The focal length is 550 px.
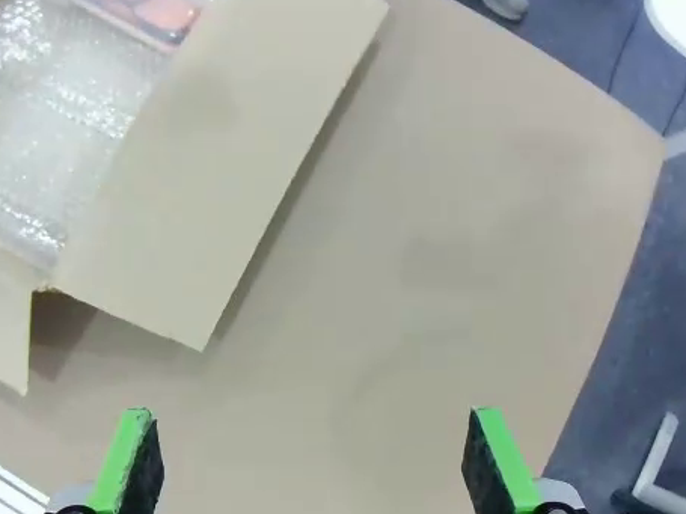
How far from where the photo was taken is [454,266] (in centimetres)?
47.2

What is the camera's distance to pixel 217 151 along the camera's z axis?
15.34 inches

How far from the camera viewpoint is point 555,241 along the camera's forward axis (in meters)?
0.486

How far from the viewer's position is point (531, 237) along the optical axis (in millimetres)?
484

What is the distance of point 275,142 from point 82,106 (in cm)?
18.8

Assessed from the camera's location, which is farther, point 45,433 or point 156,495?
point 45,433

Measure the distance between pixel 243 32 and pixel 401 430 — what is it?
0.351 meters

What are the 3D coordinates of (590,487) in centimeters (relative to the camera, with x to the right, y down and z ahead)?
(73.4, 67.7, 139.8)

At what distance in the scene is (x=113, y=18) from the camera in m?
0.432

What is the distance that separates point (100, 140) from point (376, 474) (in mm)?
377

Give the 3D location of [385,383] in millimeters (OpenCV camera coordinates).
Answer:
(36, 108, 456)

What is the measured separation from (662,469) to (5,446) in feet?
5.735

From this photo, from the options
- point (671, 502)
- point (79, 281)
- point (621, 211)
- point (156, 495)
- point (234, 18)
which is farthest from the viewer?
point (671, 502)

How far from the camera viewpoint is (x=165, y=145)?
1.207ft

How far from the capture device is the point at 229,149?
1.297 ft

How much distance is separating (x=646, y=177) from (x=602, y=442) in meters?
1.192

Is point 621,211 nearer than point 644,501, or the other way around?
point 621,211

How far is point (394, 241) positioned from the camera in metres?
0.468

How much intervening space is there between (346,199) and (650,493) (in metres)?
1.430

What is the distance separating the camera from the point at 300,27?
409mm

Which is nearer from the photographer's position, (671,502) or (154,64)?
(154,64)

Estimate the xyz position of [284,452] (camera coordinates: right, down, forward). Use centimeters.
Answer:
(-5.0, 16.6, 44.0)

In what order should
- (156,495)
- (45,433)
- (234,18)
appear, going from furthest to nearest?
(45,433)
(234,18)
(156,495)
